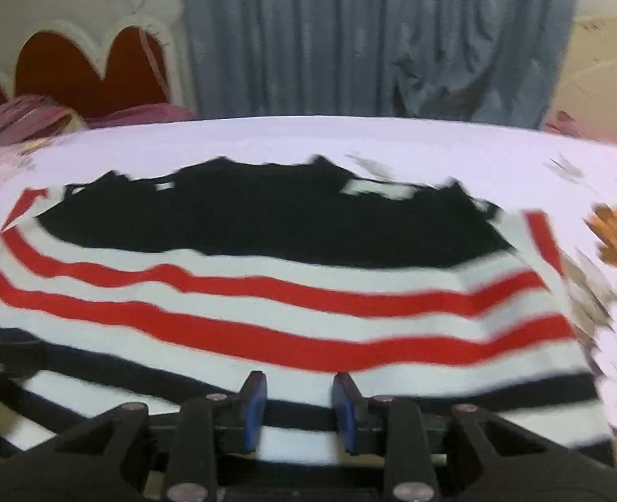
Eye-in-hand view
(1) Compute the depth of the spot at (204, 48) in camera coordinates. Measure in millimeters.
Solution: 1323mm.
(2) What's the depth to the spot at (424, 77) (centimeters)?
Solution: 125.7cm.
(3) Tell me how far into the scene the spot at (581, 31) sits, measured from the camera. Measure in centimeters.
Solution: 103.8cm.
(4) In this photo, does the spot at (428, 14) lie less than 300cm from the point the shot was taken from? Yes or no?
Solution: Yes.
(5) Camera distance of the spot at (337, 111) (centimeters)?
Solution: 142.1cm.
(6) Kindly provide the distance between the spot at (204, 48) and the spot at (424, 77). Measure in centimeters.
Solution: 84.0cm.
